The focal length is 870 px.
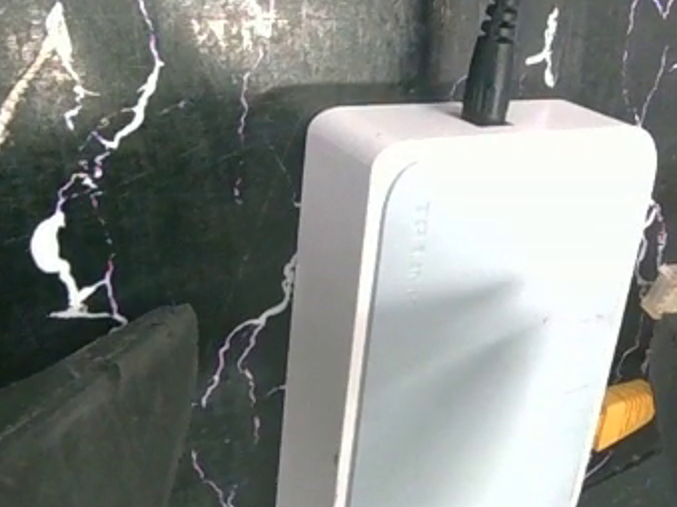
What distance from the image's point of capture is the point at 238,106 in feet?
0.471

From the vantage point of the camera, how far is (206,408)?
165mm

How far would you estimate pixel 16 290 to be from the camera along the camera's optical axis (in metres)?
0.138

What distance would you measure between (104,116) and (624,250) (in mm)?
103

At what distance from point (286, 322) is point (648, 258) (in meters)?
0.104

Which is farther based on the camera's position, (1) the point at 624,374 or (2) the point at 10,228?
(1) the point at 624,374

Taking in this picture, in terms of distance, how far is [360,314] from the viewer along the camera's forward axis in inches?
5.72

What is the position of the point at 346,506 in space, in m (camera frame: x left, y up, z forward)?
(-0.002, -0.046, 0.161)

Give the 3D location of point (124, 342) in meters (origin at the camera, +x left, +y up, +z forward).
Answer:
(0.030, -0.013, 0.127)

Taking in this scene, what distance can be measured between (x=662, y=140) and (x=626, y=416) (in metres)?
0.070

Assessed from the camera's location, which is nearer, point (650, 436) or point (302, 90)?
point (302, 90)

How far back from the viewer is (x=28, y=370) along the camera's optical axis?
0.474 ft

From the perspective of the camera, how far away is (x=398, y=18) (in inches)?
5.98

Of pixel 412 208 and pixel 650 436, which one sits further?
pixel 650 436

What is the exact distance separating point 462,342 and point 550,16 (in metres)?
0.067

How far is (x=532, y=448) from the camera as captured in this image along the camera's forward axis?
183 mm

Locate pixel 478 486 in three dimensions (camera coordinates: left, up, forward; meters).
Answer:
(-0.029, -0.048, 0.178)

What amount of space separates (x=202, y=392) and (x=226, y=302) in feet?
0.059

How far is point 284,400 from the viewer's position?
174 millimetres

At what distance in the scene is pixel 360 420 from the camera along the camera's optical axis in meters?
0.155

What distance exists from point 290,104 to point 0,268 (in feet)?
0.171

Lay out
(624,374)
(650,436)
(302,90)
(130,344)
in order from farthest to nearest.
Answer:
(650,436), (624,374), (302,90), (130,344)

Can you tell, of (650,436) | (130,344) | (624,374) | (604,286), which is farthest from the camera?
(650,436)
